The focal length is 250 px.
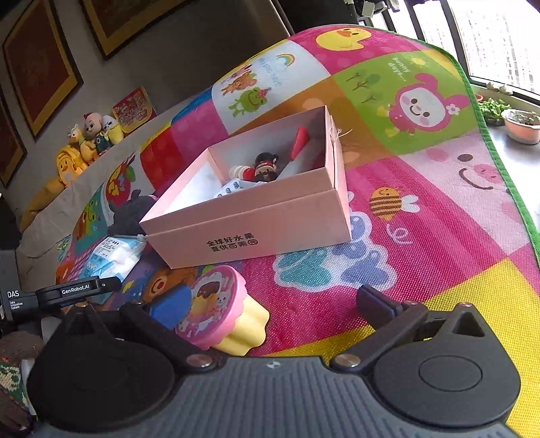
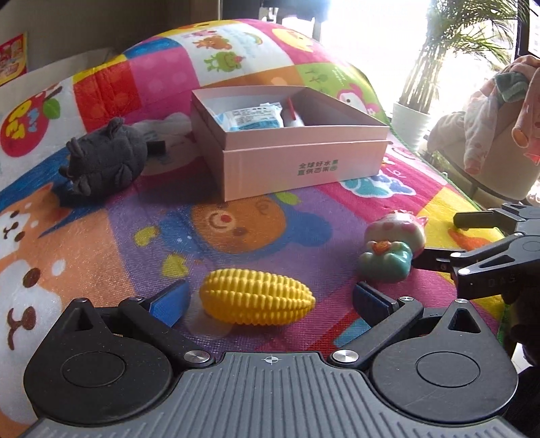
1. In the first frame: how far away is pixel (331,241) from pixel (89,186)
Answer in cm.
151.0
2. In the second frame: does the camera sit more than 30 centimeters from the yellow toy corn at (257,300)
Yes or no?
No.
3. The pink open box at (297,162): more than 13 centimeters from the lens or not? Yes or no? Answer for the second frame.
Yes.
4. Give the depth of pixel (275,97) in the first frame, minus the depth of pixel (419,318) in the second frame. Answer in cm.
30.7
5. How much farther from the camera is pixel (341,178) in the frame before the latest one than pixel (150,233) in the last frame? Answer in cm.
3.4
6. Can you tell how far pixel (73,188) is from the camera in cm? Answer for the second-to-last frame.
119.4
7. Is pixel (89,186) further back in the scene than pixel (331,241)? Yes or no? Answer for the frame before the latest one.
Yes.
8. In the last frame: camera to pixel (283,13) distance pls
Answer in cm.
225.5
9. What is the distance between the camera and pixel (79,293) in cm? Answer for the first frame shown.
21.4
